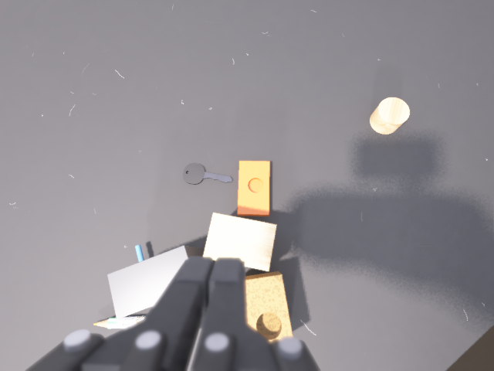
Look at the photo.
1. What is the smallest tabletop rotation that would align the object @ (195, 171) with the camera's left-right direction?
11°
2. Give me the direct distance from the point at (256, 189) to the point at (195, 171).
7.5 centimeters
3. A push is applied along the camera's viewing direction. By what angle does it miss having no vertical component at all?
75°
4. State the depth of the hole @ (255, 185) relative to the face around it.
0.6 centimeters
